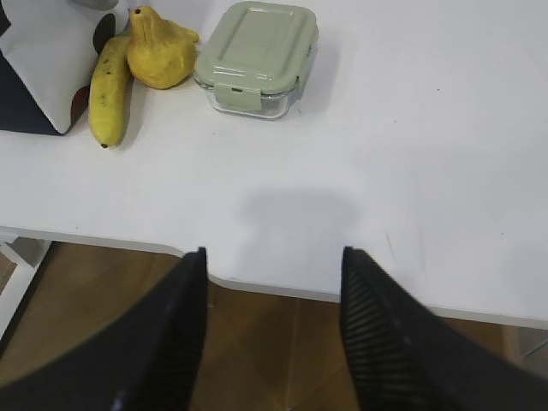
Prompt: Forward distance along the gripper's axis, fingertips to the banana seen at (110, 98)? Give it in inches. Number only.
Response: 12.8

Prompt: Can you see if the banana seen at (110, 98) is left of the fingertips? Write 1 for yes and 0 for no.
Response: 1

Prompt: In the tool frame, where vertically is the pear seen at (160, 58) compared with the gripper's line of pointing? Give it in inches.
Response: 0.6 up

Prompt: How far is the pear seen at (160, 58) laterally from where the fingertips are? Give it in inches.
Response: 4.3 left

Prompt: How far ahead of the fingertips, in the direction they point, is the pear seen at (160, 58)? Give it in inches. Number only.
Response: 14.1

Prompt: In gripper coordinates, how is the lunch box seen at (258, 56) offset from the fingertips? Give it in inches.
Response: 0.3 left / 0.9 up / 12.9 forward

